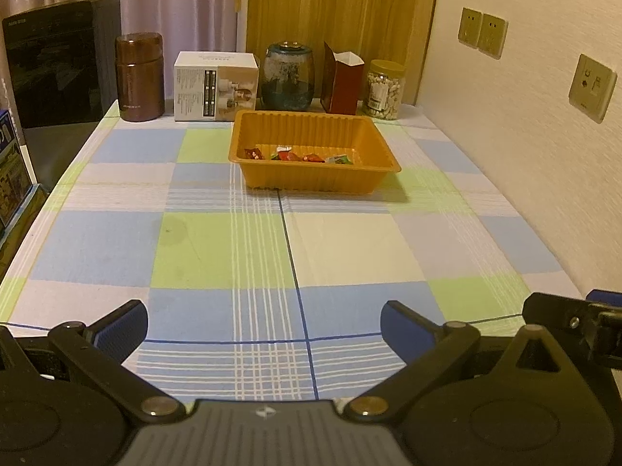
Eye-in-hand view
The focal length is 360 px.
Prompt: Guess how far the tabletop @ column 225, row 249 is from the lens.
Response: Around 464 millimetres.

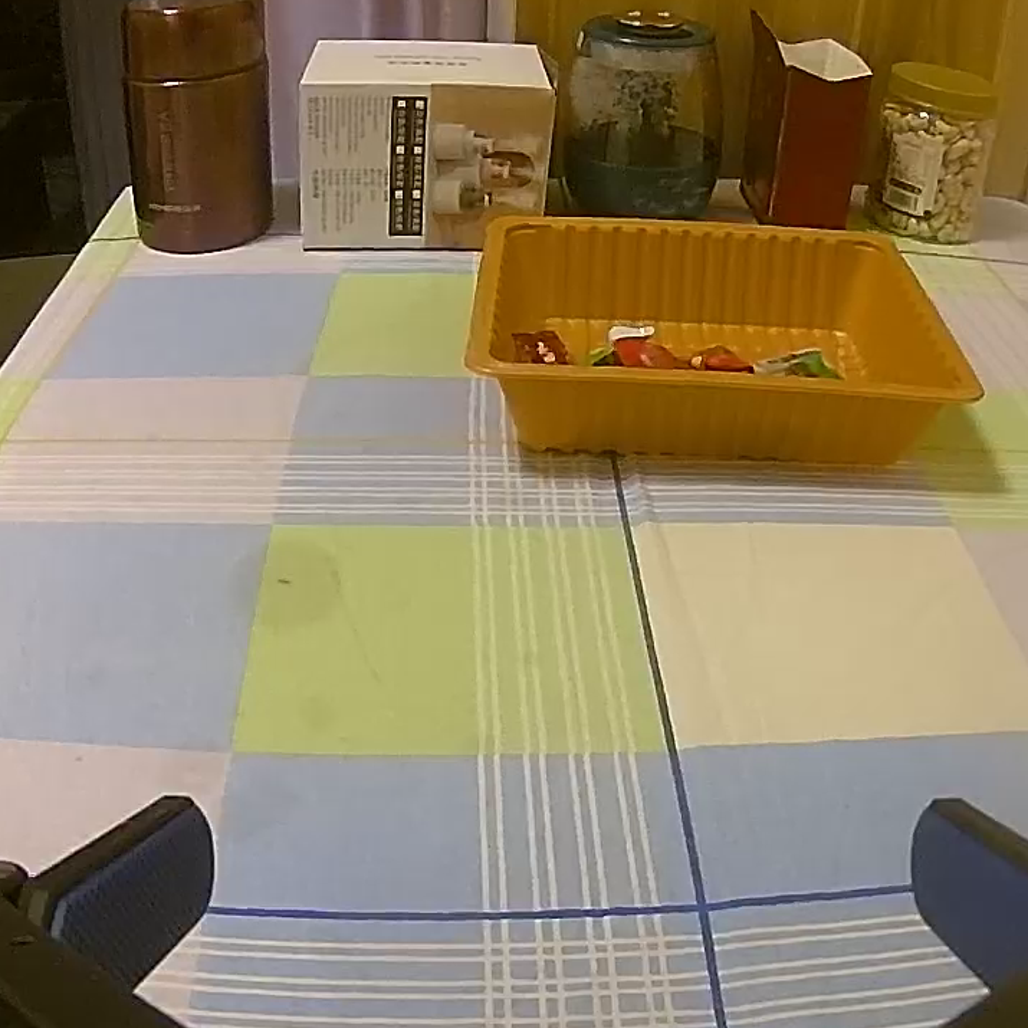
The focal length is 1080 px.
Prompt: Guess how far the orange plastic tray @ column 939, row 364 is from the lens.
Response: Around 565 millimetres.

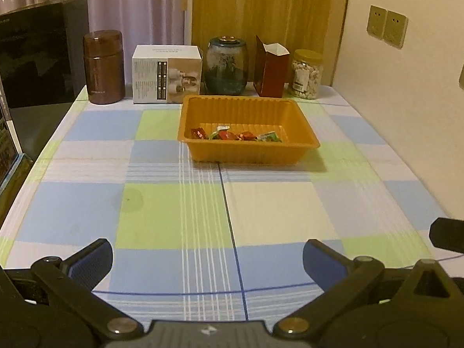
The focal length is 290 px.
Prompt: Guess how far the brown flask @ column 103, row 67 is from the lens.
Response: Around 698 millimetres.

